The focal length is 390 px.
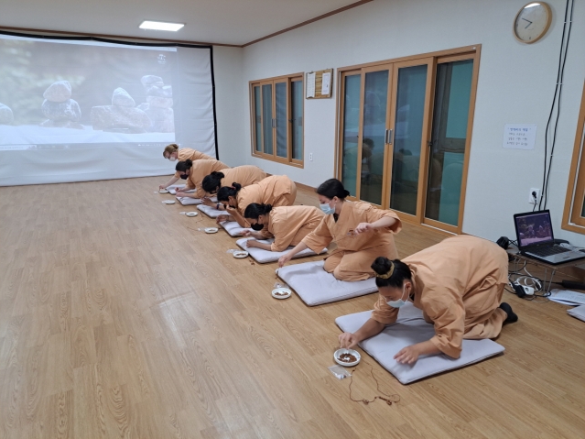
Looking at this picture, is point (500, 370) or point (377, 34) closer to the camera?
point (500, 370)

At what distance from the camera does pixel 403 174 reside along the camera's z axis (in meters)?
4.52

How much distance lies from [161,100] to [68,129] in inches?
68.3

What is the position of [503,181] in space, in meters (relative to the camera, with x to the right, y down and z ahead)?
(1.84, -0.33, 3.38)

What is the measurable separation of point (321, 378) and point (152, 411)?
0.78 m

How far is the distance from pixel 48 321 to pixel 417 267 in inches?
87.8

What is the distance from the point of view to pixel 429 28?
12.8 ft

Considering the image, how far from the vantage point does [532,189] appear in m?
3.16

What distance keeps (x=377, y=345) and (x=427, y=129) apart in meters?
2.75

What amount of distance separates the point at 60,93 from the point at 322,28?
4.62 metres

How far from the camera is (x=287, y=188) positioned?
160 inches

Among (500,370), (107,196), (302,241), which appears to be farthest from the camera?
(107,196)

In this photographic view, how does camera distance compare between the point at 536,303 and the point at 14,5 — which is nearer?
the point at 536,303

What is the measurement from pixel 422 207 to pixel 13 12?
586cm

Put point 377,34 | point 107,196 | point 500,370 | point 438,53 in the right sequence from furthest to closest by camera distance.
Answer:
point 107,196
point 377,34
point 438,53
point 500,370

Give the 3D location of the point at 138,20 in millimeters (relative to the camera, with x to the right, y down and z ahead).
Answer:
(-2251, -2907, 5673)

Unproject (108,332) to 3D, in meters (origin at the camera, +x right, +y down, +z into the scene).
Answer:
(-1.09, 0.67, 2.30)

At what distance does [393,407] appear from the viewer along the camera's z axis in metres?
1.69

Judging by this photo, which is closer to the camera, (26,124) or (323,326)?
(323,326)

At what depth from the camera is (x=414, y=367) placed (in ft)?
6.15

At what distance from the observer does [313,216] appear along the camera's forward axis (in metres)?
3.54

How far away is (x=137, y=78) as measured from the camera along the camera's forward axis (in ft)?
23.7

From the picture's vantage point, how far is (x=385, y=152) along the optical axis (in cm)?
463
